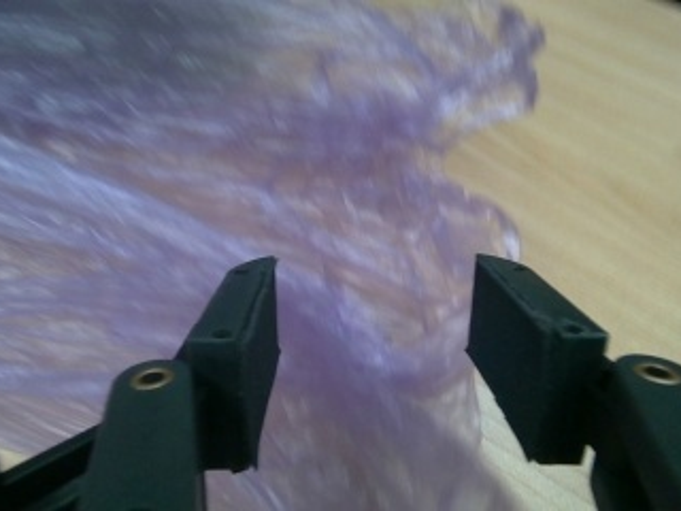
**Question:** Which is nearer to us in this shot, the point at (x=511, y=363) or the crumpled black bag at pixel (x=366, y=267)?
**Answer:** no crumpled black bag in view

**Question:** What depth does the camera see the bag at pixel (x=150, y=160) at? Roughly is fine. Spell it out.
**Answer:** nineteen centimetres

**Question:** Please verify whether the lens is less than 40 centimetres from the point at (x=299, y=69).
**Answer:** yes

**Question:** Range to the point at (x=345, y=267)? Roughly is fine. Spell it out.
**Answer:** seventeen centimetres

